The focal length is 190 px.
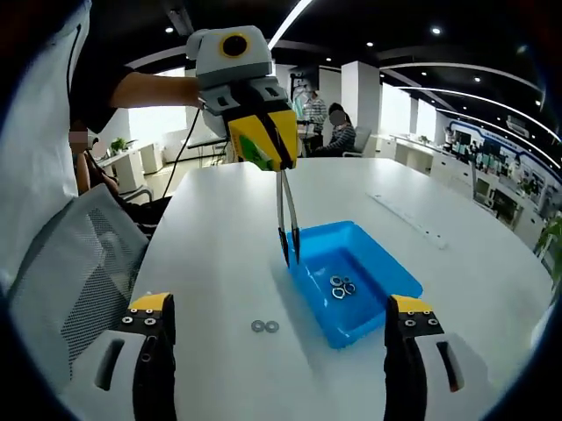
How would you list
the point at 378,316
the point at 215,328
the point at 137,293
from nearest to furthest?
the point at 378,316
the point at 215,328
the point at 137,293

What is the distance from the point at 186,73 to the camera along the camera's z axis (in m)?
2.965

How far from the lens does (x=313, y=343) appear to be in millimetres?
165

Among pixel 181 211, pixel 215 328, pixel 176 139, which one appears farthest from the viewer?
pixel 176 139

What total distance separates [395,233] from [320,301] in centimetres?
26.5

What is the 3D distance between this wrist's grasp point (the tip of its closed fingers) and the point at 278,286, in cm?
12.0

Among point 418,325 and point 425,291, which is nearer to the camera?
point 418,325

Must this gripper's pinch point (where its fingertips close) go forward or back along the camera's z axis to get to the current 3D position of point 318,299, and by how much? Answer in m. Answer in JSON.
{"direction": "forward", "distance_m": 0.053}

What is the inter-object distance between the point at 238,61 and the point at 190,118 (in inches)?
178.62

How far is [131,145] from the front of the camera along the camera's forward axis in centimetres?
289.7

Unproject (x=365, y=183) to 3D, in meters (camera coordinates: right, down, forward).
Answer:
(0.290, -0.107, 0.595)

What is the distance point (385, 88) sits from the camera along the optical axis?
3711mm

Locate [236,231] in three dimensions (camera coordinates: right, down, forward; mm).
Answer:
(-88, 34, 350)

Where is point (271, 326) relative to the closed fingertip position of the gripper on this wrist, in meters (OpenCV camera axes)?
(-0.016, 0.067, 0.060)

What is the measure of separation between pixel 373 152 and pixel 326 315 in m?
4.442

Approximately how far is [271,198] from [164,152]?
14.886 ft

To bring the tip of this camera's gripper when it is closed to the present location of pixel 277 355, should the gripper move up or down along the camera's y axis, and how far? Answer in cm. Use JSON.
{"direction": "down", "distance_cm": 8.6}

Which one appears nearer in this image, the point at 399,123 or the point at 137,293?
the point at 137,293

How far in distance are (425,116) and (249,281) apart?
6.874 m

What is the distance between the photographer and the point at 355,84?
3.222 metres

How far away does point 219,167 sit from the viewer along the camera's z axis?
776 millimetres

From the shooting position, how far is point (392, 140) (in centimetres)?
256.4

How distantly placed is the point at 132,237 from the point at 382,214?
55.9 cm

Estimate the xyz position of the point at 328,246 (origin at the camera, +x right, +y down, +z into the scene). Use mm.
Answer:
(75, 51, 290)

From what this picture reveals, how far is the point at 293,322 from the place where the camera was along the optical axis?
0.190 metres

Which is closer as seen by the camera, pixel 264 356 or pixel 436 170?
pixel 264 356

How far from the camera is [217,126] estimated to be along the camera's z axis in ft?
0.436
